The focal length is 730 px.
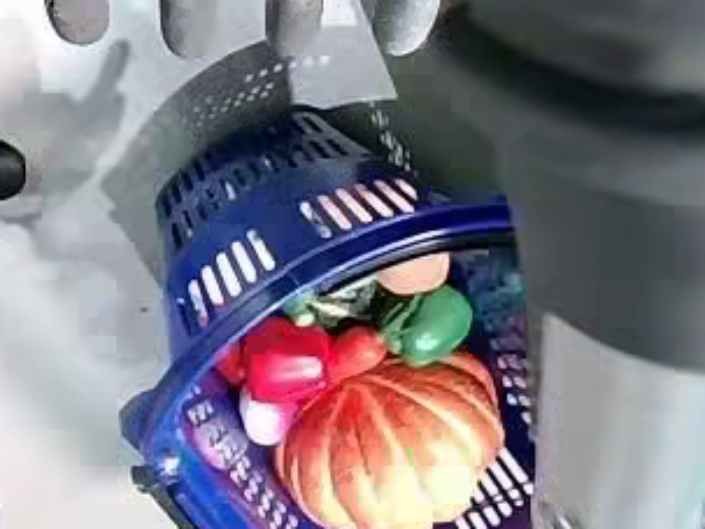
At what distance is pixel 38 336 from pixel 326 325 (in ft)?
1.146

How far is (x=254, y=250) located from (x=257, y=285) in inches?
1.63

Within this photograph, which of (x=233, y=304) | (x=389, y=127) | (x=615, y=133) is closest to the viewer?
(x=615, y=133)

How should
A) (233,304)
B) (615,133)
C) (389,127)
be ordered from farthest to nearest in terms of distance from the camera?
(389,127), (233,304), (615,133)

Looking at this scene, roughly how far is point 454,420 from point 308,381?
127 mm

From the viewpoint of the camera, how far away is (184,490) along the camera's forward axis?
1.654 ft

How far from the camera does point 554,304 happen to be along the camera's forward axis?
72 millimetres

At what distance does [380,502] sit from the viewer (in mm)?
629

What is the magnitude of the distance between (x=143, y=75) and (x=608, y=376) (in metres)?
0.597

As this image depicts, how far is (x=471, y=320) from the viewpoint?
0.671 meters

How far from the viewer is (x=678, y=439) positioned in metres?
0.071

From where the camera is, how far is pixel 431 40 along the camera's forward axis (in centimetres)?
7.2

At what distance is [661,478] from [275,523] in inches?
23.56

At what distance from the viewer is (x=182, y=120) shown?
0.648 meters

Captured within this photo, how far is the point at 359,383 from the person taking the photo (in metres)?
0.643

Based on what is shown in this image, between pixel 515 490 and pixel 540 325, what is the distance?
678mm

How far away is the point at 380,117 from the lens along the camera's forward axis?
59.1cm

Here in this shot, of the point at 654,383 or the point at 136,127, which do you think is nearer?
the point at 654,383

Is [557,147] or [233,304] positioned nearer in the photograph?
[557,147]

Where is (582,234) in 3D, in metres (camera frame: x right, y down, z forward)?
(0.019, -0.003, 0.065)

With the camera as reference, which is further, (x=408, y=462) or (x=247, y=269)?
(x=408, y=462)

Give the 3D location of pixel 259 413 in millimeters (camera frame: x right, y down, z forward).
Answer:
(-81, 127, 628)

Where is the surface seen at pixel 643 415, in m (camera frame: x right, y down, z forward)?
(0.026, 0.013, 0.072)
